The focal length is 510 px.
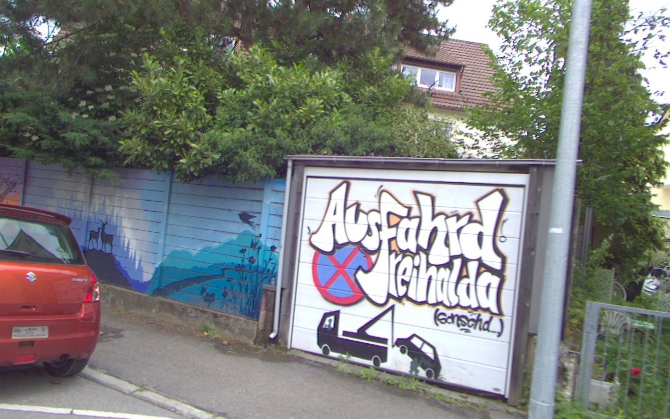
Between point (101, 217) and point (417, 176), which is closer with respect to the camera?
point (417, 176)

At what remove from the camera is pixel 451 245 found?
564 centimetres

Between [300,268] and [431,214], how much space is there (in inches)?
69.0

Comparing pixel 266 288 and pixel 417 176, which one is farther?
pixel 266 288

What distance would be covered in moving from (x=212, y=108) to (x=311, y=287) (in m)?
2.94

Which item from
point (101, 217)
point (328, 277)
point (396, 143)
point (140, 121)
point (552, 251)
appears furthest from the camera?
point (101, 217)

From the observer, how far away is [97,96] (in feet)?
25.9

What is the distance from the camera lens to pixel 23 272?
12.7ft

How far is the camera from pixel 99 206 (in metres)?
8.21

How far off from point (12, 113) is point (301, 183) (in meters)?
4.32

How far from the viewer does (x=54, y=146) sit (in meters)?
7.25

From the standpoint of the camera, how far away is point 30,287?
12.7 ft

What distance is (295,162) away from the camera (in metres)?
6.43

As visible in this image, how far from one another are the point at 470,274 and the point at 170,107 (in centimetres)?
423

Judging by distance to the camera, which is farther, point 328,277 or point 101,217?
point 101,217

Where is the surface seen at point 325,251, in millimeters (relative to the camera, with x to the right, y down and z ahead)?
(-121, 497, 6293)

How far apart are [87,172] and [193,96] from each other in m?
2.07

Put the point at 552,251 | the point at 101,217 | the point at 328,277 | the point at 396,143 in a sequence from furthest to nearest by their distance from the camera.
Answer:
1. the point at 101,217
2. the point at 396,143
3. the point at 328,277
4. the point at 552,251

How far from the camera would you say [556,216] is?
4743 mm

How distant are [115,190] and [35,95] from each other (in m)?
1.83

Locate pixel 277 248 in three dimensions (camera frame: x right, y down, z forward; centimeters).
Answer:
(-73, 49, 650)

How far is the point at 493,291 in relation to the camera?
5.39 m

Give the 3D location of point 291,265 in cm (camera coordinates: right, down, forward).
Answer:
(-54, 68, 638)
